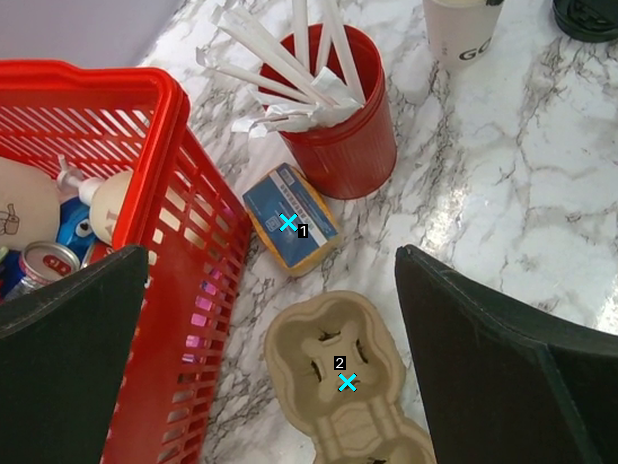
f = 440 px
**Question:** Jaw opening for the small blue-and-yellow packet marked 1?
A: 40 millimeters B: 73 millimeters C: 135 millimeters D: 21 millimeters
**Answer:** B

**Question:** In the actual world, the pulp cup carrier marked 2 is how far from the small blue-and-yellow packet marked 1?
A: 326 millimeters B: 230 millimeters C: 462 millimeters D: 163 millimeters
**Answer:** D

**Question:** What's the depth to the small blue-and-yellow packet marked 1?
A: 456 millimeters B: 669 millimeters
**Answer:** A

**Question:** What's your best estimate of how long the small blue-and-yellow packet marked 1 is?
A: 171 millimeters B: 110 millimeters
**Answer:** B

